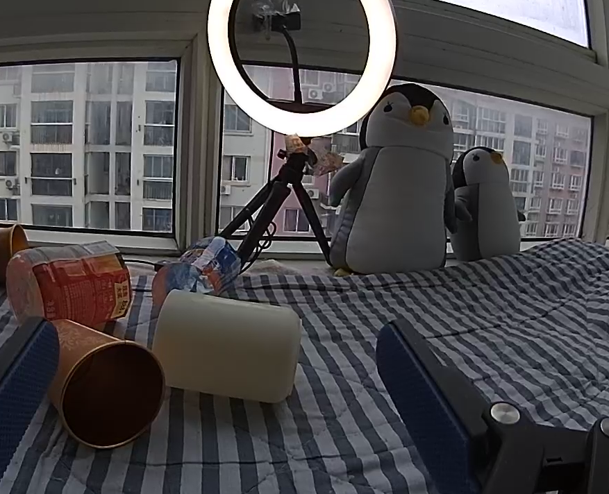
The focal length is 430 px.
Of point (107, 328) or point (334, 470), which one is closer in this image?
point (334, 470)

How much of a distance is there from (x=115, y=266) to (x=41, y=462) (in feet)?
0.662

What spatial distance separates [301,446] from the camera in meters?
0.256

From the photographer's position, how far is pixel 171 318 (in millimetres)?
275

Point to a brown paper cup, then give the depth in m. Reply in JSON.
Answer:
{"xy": [102, 387], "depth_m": 0.250}

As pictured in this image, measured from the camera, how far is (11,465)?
0.180 metres

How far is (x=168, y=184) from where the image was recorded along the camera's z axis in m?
0.651

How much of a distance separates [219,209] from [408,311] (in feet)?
1.113

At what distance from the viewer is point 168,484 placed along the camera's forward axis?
0.672 ft

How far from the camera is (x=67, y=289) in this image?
309mm

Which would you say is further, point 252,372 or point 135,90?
point 135,90

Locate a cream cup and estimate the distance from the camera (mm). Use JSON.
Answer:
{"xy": [227, 353], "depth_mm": 275}

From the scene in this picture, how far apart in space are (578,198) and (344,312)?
0.765m

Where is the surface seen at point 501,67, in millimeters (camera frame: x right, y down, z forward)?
(371, -303, 667)

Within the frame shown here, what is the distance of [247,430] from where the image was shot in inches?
10.41

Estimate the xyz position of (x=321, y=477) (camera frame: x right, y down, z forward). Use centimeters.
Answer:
(1.6, 13.5, 22.8)

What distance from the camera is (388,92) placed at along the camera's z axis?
610 millimetres

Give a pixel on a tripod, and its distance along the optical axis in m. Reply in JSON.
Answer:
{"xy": [289, 173], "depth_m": 0.554}

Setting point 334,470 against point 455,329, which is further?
point 455,329

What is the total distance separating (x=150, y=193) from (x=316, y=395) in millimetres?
466
